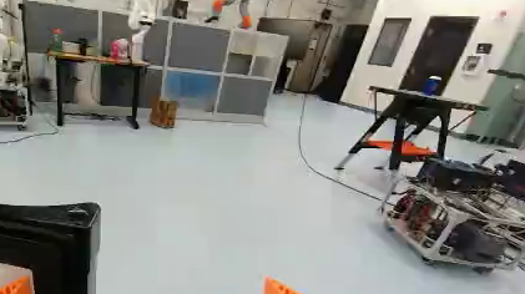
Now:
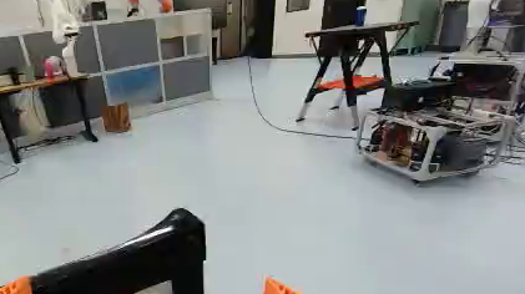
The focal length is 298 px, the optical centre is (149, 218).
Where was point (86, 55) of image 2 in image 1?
[154, 47]
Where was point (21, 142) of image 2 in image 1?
[70, 109]
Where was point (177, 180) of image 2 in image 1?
[196, 185]
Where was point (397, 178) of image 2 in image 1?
[407, 250]
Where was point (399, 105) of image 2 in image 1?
[432, 179]
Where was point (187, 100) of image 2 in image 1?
[237, 117]
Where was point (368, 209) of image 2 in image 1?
[364, 268]
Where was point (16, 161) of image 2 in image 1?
[59, 124]
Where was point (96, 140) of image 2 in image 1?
[137, 128]
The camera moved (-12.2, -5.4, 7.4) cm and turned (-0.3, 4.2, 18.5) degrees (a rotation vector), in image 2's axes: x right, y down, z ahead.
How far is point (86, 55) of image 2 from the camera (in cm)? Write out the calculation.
In image 1: (154, 47)
Lens distortion: small
Corrected for the turn = (154, 47) rotated by (0.3, -4.2, -18.5) degrees = (77, 54)
Parallax in x = 77 - 86 = -9 px, too small to triangulate
Depth by eye ~ 361.9 cm
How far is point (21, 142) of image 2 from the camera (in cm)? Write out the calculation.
In image 1: (70, 109)
Lens distortion: small
Corrected for the turn = (70, 109) rotated by (0.3, -4.2, -18.5) degrees = (14, 139)
Parallax in x = 14 - 21 = -7 px, too small to triangulate
Depth by eye ~ 370.8 cm
